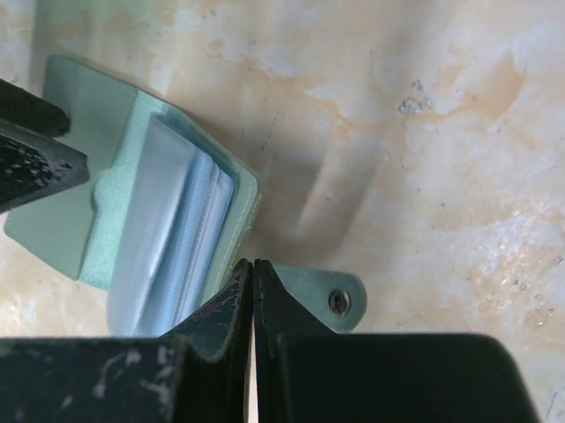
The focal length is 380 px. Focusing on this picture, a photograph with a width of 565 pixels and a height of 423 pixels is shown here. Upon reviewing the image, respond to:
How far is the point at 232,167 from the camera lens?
0.486 feet

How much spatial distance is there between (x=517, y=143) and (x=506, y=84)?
0.065 feet

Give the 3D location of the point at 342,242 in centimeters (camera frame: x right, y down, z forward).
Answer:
(2.4, 1.3, 15.6)

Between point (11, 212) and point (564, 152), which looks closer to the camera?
point (564, 152)

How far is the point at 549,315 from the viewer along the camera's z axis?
5.35 inches

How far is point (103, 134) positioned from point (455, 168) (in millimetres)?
159

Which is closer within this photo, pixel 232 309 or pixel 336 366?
pixel 336 366

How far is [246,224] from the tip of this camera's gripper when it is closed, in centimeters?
1.7

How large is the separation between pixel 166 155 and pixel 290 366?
0.144 metres

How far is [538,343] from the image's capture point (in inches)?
5.45

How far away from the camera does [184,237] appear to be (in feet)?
0.527

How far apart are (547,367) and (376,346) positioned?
143mm

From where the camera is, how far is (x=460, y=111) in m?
0.135

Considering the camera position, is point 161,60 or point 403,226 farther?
point 161,60

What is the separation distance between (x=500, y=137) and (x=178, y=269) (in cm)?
13.4

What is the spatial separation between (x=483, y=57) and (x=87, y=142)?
0.583 feet

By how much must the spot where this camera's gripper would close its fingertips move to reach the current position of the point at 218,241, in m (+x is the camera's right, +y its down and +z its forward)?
(-0.015, -0.010, 0.004)

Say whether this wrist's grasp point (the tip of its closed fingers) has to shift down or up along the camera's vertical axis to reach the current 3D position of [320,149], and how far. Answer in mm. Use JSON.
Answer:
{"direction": "up", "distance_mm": 46}

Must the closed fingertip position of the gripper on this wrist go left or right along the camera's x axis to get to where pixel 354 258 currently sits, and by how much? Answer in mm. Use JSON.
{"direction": "right", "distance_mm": 39}

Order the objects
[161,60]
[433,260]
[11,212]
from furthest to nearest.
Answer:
[11,212]
[161,60]
[433,260]

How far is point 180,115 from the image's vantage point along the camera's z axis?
0.169 metres

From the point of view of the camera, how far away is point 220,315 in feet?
0.293

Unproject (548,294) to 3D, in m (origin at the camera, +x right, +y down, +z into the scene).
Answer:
(0.092, 0.029, 0.135)

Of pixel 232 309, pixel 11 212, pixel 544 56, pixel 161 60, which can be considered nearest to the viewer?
pixel 232 309

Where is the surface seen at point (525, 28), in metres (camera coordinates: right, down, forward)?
(0.078, -0.059, 0.124)

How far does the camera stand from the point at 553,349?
13.7 cm

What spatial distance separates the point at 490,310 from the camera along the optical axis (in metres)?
0.142
